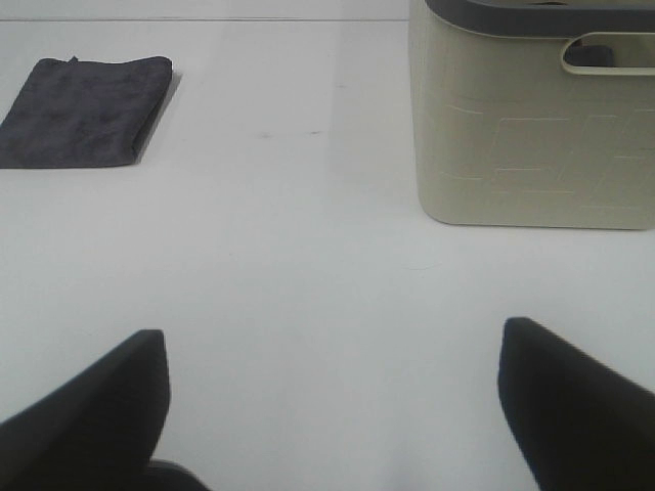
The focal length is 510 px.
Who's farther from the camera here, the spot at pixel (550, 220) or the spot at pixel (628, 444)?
the spot at pixel (550, 220)

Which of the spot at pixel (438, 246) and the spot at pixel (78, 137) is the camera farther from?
the spot at pixel (78, 137)

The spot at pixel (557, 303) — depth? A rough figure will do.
40cm

